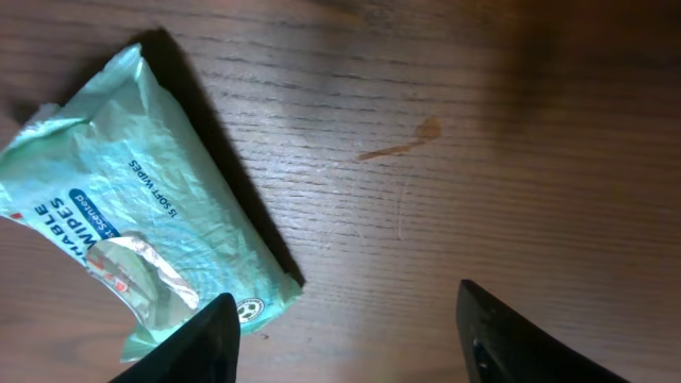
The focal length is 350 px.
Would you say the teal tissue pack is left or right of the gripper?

left

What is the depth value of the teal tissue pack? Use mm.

100

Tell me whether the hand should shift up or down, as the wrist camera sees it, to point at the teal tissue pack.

up

